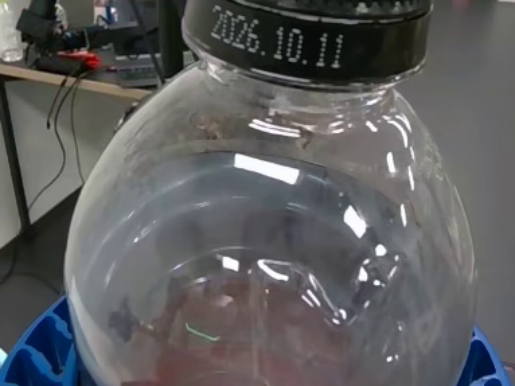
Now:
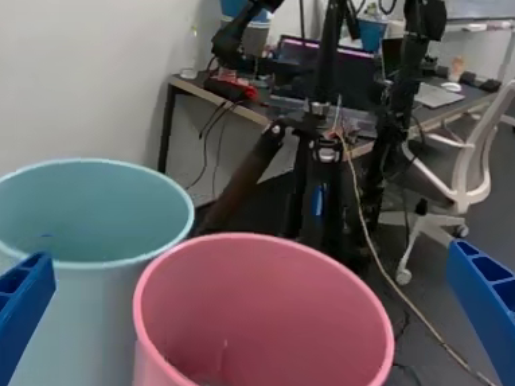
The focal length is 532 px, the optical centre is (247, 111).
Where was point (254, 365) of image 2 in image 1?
out of view
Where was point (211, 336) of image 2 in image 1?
out of view
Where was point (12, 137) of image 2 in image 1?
out of view
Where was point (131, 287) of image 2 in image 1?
out of view
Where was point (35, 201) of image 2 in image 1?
out of view
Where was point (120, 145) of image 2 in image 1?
out of view
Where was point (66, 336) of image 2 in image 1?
out of view
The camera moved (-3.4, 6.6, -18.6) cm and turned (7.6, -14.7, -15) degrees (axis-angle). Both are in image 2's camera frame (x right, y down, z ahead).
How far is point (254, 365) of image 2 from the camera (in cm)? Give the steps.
Match in image 1: out of view, so can't triangulate
Depth by eye: about 43.9 cm
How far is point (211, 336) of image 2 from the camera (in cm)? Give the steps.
Match in image 1: out of view, so can't triangulate
Depth by eye: about 43.1 cm
